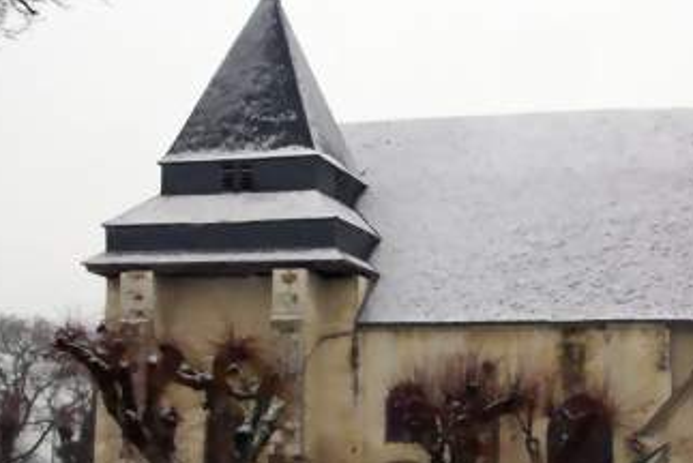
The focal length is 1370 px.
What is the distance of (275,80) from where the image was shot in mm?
39168

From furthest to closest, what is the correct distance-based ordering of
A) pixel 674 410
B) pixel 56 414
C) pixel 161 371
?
pixel 56 414, pixel 674 410, pixel 161 371

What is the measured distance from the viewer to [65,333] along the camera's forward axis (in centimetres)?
2460

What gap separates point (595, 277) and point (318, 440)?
8395 mm

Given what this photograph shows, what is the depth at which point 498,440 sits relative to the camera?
3443 centimetres

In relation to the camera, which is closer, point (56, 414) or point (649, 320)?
point (649, 320)

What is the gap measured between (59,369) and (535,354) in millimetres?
42720

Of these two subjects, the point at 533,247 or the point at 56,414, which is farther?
the point at 56,414

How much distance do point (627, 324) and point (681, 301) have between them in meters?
1.50

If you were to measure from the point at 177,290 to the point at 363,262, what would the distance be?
5078mm

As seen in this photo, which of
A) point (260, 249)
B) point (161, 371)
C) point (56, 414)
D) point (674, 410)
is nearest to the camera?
point (161, 371)

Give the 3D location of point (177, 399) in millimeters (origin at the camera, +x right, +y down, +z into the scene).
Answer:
(-4509, 4499, 36747)

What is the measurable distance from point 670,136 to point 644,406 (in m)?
9.14

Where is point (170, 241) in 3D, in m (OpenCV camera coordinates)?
(-4.69, 0.27, 37.06)

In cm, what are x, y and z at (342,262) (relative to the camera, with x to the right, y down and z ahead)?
(-10, 80, 3506)

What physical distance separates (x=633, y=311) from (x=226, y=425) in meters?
13.5

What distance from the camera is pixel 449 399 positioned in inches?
1124

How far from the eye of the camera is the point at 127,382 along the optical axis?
931 inches

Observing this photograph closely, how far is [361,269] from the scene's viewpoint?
36.1 m

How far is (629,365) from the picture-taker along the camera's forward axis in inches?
1347

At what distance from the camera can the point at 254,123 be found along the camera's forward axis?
38.6m

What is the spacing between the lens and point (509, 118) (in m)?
42.0

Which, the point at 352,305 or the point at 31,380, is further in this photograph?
the point at 31,380
